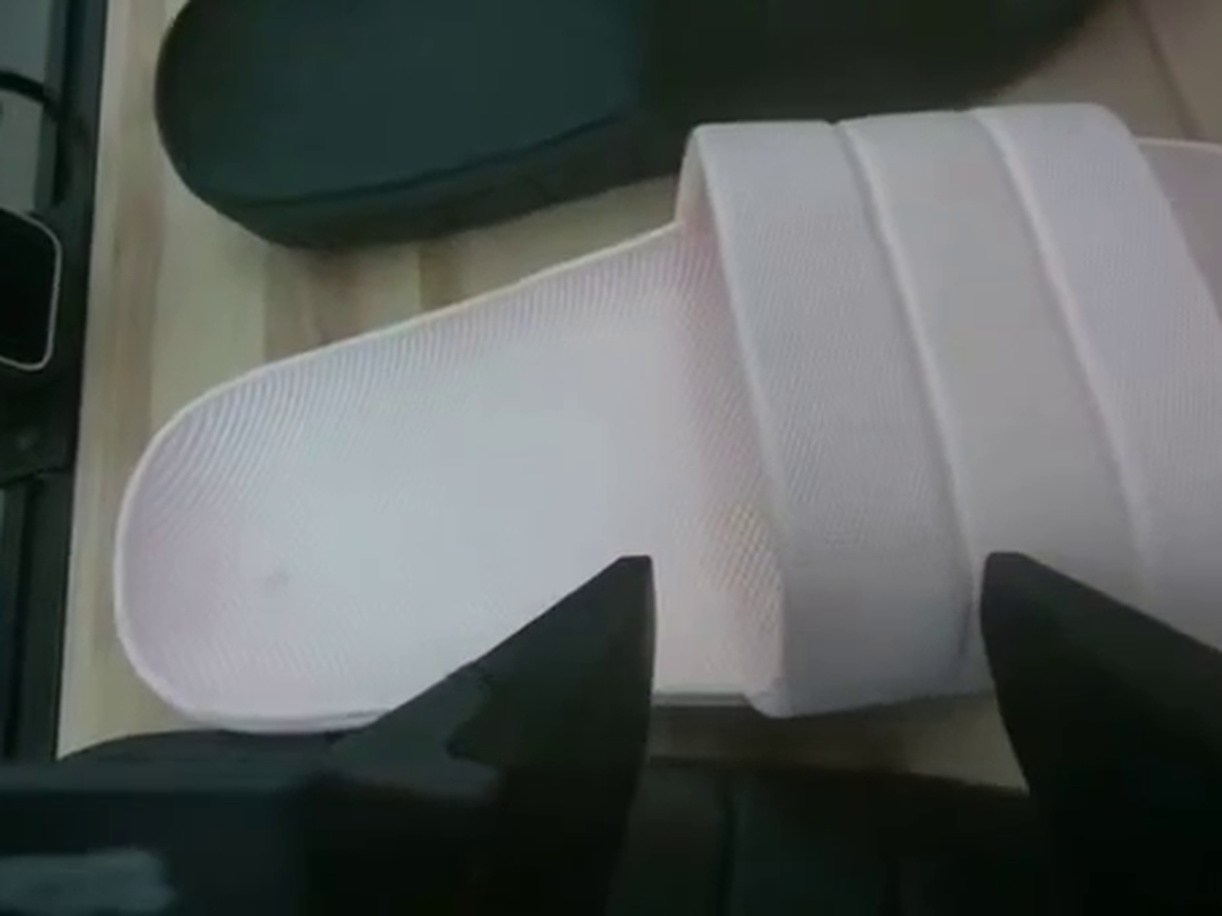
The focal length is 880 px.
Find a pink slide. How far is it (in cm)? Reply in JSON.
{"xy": [765, 456], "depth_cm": 11.2}
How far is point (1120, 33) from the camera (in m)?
0.19
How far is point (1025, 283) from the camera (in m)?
0.12
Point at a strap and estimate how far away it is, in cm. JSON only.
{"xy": [957, 348], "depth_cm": 11.7}
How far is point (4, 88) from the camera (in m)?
0.26
